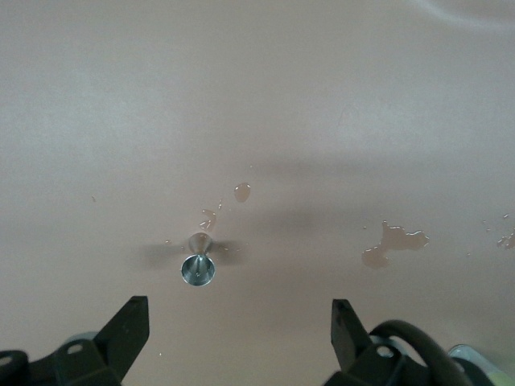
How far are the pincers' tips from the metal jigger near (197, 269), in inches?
Around 12.0in to the metal jigger near (197, 269).
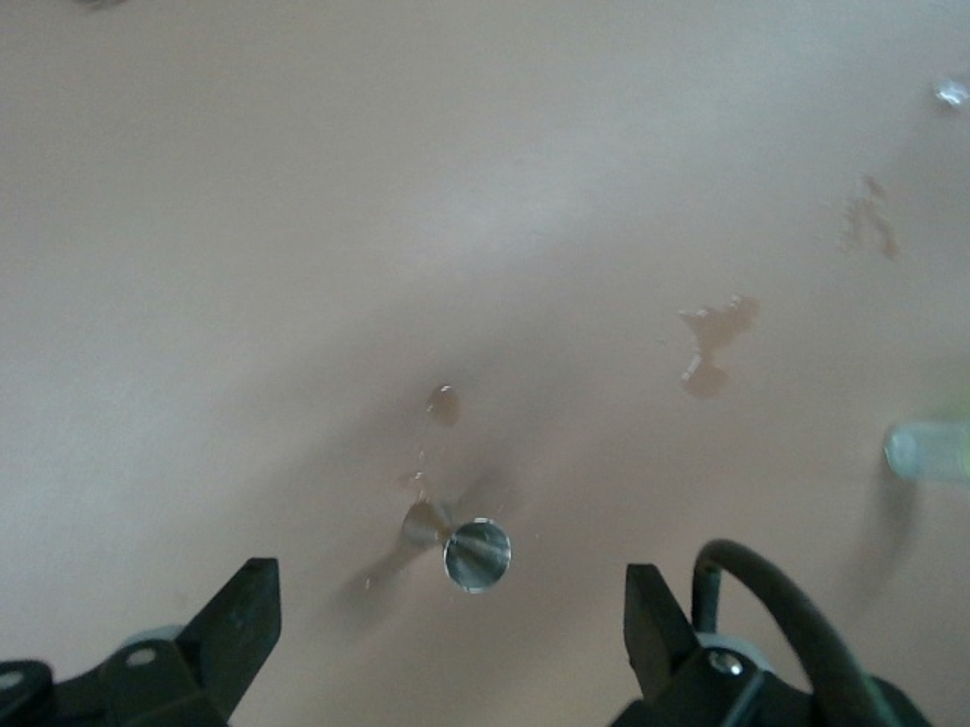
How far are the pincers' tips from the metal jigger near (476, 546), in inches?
Around 9.9in to the metal jigger near (476, 546).
